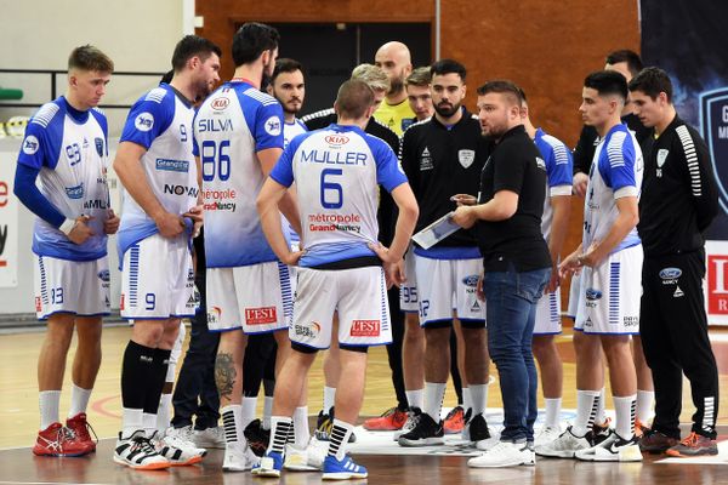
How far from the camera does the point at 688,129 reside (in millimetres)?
14823

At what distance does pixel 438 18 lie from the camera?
29.4 meters

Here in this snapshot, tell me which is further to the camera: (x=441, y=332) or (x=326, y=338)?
(x=441, y=332)

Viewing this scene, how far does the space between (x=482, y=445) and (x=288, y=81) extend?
2.56 m

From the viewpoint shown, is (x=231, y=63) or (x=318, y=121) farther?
(x=231, y=63)

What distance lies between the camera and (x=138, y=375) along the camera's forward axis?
13788 millimetres

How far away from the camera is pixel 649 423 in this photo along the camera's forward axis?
1596cm

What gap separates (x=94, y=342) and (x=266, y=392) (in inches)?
54.8

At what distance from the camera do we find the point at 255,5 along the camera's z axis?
29990 mm

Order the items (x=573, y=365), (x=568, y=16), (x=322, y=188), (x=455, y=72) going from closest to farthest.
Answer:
(x=322, y=188), (x=455, y=72), (x=573, y=365), (x=568, y=16)

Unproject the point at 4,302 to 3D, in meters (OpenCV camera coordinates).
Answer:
(-3.98, 0.66, 27.94)

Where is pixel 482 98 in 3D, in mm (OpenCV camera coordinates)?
(652, -792, 13911)

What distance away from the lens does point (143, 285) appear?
13.8 meters

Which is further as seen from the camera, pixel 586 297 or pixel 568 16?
pixel 568 16

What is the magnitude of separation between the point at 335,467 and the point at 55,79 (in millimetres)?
19284

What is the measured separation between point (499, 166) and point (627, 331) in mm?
1273

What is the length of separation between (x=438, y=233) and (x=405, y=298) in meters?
1.59

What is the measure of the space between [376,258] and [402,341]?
14.4 ft

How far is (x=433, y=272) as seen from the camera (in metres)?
15.4

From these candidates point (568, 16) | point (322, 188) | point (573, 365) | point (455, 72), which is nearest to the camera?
point (322, 188)

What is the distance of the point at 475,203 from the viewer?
47.2ft

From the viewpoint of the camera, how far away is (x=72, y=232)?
1462cm

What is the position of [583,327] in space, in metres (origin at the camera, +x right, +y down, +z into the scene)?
(1.25, 0.49, 14.44)
